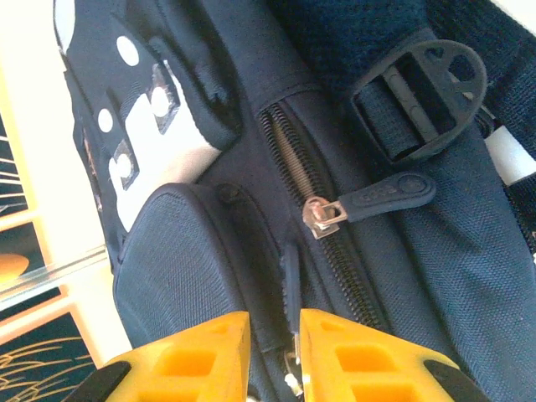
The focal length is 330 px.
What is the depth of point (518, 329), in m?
0.101
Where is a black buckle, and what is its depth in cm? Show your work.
Pixel: (434, 79)
Edge pixels: (388, 54), (455, 137)
Span in pixels = sqrt((455 - 388)**2 + (137 - 54)**2) = 107 px
Actual span ~ 3.2 cm
Depth = focal length * actual span / span in pixels = 330 * 3.2 / 107 = 9.9 cm
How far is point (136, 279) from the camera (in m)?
0.188
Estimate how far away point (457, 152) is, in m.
0.098
